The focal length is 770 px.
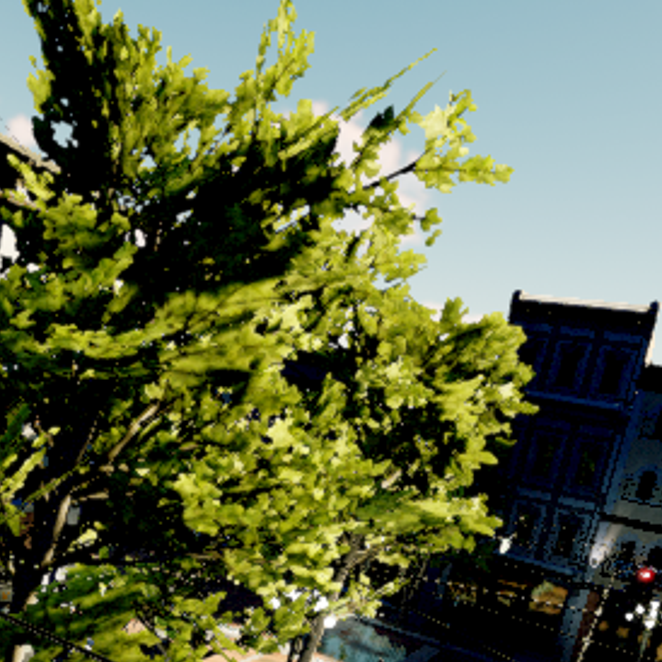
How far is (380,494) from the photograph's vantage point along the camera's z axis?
51.7ft

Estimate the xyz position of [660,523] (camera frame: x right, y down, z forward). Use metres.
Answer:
(12.42, 7.74, 32.45)

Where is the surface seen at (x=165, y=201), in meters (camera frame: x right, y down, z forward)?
(-1.36, -1.00, 6.37)

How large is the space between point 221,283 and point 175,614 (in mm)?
6356

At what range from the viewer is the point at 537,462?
114ft

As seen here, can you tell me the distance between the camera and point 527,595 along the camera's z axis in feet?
108

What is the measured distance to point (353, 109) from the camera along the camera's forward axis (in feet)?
19.7

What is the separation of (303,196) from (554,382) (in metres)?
29.4

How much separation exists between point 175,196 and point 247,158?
65 cm

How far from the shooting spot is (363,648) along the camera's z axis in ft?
85.7

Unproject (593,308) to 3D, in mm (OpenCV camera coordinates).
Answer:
(9971, -477, 34623)

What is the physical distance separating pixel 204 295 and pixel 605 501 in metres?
29.3

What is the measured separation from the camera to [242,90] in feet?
28.4

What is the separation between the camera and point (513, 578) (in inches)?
1251

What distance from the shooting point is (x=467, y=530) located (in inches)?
646

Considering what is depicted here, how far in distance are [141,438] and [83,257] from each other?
325 centimetres

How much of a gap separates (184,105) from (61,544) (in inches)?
195

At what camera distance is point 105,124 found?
6898mm
